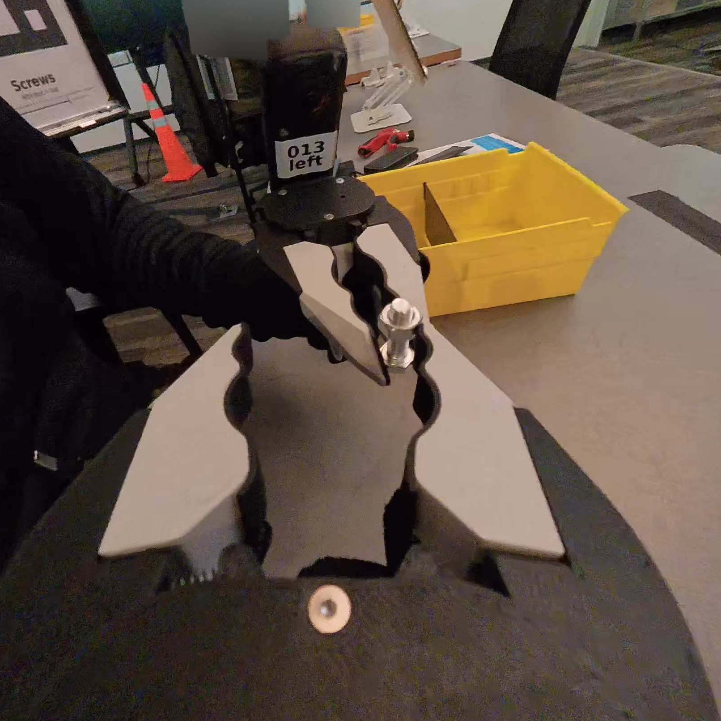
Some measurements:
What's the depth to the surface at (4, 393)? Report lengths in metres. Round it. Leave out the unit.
0.19
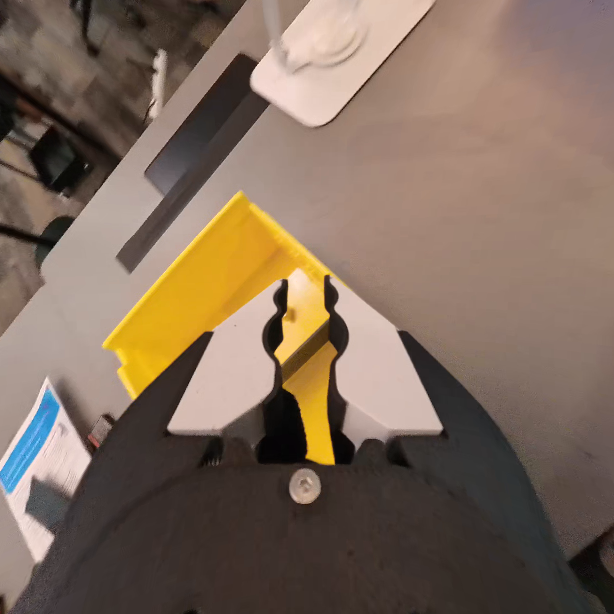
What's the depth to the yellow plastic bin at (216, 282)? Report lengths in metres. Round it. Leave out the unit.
0.30
